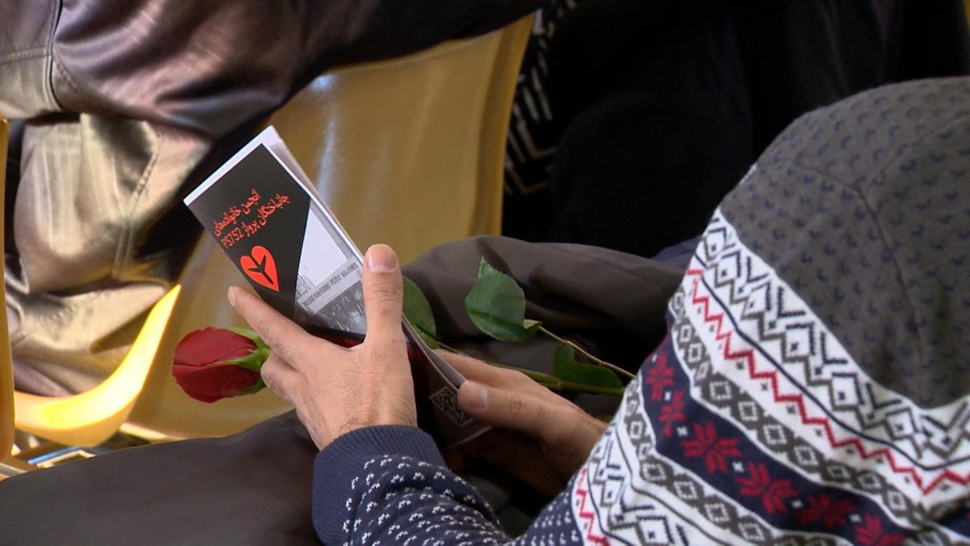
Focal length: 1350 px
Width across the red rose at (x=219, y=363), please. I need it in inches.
2.2 in.
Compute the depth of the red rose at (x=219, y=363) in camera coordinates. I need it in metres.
0.787 m.
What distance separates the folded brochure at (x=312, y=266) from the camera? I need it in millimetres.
748 mm.
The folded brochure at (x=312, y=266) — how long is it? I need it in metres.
0.206 m.
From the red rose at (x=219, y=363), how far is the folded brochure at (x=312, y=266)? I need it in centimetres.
9.1 cm.
